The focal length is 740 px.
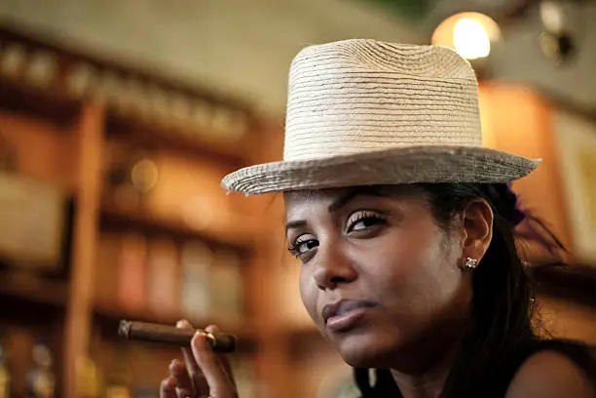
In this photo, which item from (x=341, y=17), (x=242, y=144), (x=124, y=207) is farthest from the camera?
(x=341, y=17)

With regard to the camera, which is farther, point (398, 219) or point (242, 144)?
point (242, 144)

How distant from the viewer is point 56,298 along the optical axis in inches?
102

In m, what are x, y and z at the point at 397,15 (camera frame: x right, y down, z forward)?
(0.67, -1.24, 4.99)

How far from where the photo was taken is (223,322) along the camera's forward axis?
10.4 feet

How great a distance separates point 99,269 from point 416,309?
7.01 ft

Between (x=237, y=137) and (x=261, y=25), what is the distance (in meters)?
0.97

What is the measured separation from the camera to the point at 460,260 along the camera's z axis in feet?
3.61

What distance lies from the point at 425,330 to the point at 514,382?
138 mm

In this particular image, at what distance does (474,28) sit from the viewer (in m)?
2.68

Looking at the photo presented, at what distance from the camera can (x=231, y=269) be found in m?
3.44

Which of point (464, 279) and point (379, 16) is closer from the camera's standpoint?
point (464, 279)

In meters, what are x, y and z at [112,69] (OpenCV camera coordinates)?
(-0.81, -0.56, 3.22)

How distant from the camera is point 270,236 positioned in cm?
346

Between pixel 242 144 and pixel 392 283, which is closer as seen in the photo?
pixel 392 283

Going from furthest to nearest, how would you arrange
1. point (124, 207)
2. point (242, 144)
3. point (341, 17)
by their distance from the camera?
point (341, 17) > point (242, 144) > point (124, 207)

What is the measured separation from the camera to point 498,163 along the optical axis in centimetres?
110

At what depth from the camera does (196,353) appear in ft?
4.17

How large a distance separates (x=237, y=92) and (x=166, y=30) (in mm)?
484

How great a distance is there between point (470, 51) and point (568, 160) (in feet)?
3.96

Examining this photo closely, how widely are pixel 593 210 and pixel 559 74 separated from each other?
1623 millimetres

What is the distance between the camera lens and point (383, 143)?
111 centimetres

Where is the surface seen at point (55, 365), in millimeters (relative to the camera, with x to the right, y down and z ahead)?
(-857, 588, 2613)
